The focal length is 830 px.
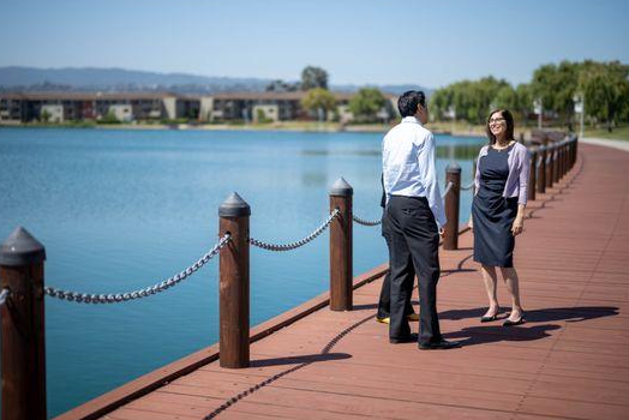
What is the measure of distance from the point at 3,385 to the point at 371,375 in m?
2.82

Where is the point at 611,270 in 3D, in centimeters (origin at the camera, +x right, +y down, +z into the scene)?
(390, 80, 1089)

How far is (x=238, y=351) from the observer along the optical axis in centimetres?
632

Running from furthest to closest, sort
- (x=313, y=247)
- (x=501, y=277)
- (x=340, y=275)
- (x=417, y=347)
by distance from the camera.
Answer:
(x=313, y=247) → (x=501, y=277) → (x=340, y=275) → (x=417, y=347)

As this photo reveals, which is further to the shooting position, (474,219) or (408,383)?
(474,219)

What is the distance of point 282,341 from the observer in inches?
284

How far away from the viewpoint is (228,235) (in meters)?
6.17

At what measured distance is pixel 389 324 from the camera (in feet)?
23.8

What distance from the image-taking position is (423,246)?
664cm

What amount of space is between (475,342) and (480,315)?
3.77 feet

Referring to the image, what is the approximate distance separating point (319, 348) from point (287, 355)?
1.11 ft

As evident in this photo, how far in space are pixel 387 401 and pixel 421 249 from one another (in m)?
1.49

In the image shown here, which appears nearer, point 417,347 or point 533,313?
point 417,347

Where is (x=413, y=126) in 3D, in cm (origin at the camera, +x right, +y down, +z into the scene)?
(79, -66, 659)

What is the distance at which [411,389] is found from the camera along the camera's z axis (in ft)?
19.2

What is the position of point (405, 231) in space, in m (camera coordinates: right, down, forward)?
(0.73, 0.17, 6.71)

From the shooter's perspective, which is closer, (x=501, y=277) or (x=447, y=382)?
(x=447, y=382)

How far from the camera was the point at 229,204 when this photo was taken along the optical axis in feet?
20.4

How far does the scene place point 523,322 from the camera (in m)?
7.93

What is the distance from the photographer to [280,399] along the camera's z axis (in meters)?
5.63

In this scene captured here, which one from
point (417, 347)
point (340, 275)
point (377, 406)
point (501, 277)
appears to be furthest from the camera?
point (501, 277)

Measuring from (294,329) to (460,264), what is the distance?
14.4ft

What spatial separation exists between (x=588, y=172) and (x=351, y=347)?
89.0 feet
